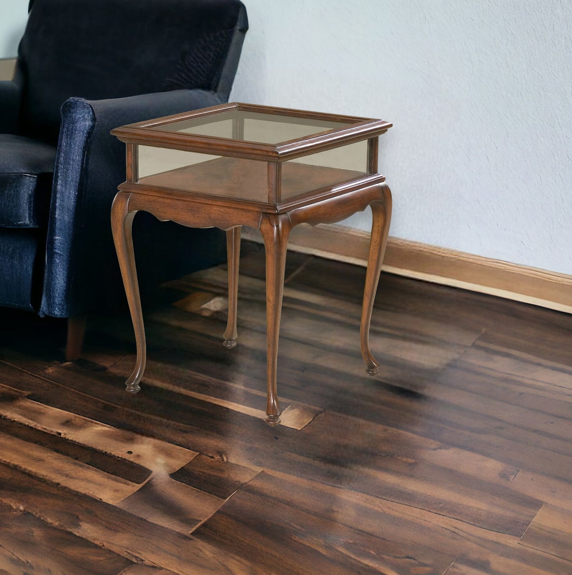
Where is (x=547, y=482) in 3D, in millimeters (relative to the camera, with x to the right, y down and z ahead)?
(453, 337, 1294)

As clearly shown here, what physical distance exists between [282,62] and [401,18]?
402mm

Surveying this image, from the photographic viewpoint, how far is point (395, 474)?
131 cm

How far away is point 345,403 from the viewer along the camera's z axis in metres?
1.55

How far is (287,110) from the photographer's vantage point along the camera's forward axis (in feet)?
5.13

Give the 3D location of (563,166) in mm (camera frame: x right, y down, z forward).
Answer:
(716, -313, 1924)

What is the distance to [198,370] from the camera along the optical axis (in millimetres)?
1680

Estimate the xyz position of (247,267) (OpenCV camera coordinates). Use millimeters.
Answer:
(-119, -62, 2321)

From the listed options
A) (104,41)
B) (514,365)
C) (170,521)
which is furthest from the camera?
(104,41)

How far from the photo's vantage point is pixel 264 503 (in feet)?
4.03

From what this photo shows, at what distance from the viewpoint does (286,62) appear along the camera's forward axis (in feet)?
7.47

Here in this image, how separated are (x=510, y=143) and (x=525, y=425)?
84 cm

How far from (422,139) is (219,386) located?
0.97 metres

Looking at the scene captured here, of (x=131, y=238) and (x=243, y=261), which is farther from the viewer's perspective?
(x=243, y=261)

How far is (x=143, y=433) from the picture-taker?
4.68ft

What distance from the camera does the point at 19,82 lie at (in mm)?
2151

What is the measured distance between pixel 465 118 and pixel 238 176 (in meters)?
0.92

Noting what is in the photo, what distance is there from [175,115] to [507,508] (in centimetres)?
96

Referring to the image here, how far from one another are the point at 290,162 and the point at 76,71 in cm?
99

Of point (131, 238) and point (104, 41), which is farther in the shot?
point (104, 41)

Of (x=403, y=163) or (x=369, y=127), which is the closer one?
(x=369, y=127)

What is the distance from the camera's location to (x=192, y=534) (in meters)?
1.15

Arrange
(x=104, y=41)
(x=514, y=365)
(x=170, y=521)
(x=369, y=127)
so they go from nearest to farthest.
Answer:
(x=170, y=521), (x=369, y=127), (x=514, y=365), (x=104, y=41)
